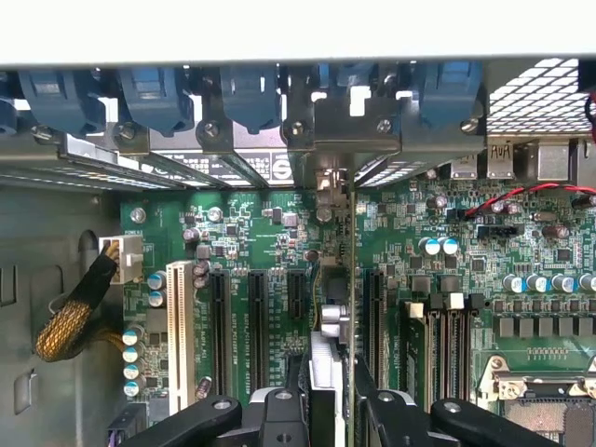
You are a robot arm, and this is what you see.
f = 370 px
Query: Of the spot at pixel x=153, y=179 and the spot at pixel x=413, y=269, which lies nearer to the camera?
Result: spot at pixel x=153, y=179
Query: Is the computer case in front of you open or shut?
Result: The case is open, with the parts inside exposed.
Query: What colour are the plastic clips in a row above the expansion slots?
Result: Blue
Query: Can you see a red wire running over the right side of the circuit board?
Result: Yes, there is one.
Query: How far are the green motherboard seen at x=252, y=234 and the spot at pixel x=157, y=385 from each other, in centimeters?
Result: 9.8
